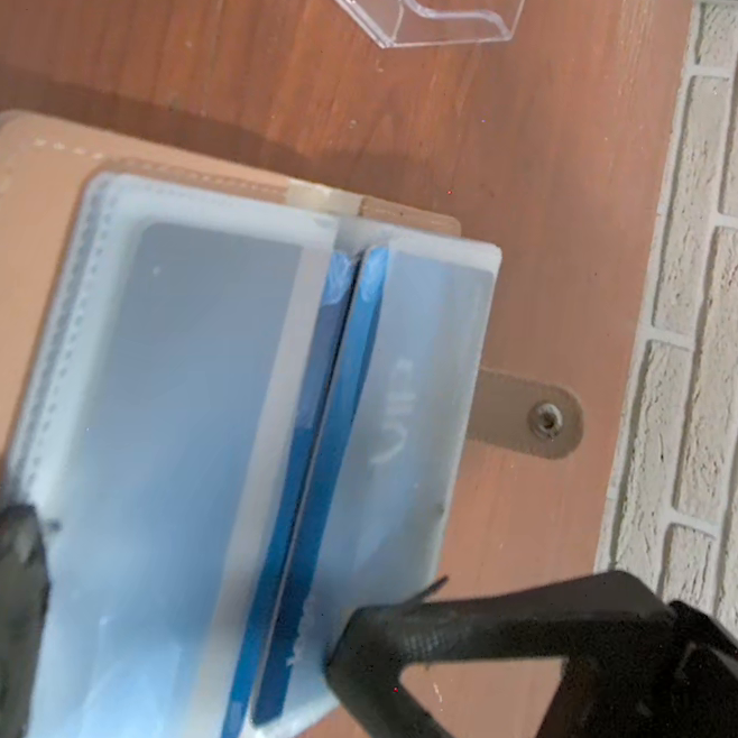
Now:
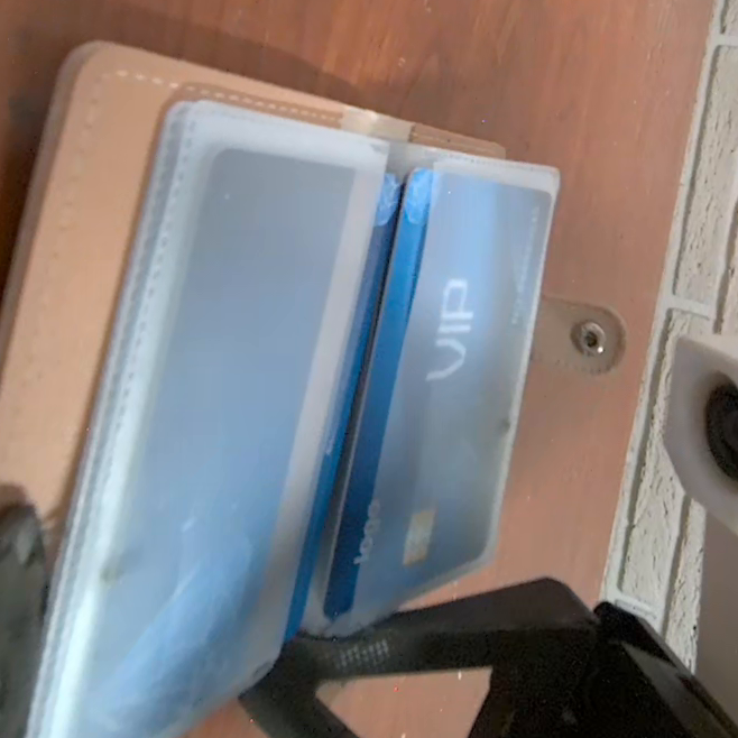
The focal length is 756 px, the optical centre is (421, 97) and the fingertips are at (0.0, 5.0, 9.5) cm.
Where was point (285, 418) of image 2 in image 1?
[222, 503]
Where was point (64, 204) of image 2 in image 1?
out of view
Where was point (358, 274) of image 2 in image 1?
[304, 353]
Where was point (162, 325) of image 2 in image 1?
[76, 407]
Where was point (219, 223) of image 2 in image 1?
[146, 299]
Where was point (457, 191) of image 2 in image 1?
[407, 270]
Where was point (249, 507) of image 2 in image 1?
[178, 600]
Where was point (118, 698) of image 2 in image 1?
out of view
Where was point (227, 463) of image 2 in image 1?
[151, 553]
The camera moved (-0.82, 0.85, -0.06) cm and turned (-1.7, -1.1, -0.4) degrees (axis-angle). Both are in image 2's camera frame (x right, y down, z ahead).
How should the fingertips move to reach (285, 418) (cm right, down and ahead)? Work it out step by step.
Same point in image 1: (222, 503)
Lens distortion: small
Without the rotation = (222, 503) rotated by (1.7, 1.1, 0.4) degrees = (238, 471)
Shift in y = 471 - 418 = 53 px
Pixels from centre = 471 - 97 = 374 px
Depth = (focal length * move down - pixels from centre * move ahead) / shift = (756 * 0.85 - 374 * (-0.06)) / 53 = (642.6 - (-22.44)) / 53 = 665.04 / 53 = 12.5 cm
Right of the camera: about -2.3 cm
Down from the camera: about 5.0 cm
From the fingertips = (right, down, depth) - fingertips = (-2.3, 5.0, 12.5) - (0.0, 5.0, 9.5) = (-2.3, 0.0, 3.0) cm
Between the fingers? no
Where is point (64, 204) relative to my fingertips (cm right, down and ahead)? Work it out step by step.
Same point in image 1: out of view, so can't triangulate
Estimated depth: about 9.3 cm
Right of the camera = (x - centre x) * depth / focal length = (64 - 421) * 9.3 / 756 = -4.4 cm
Down from the camera = (y - centre y) * depth / focal length = (204 - 97) * 9.3 / 756 = 1.3 cm
From the fingertips = (right, down, depth) - fingertips = (-4.4, 1.3, 9.3) - (0.0, 5.0, 9.5) = (-4.4, -3.7, -0.2) cm
Between the fingers? no
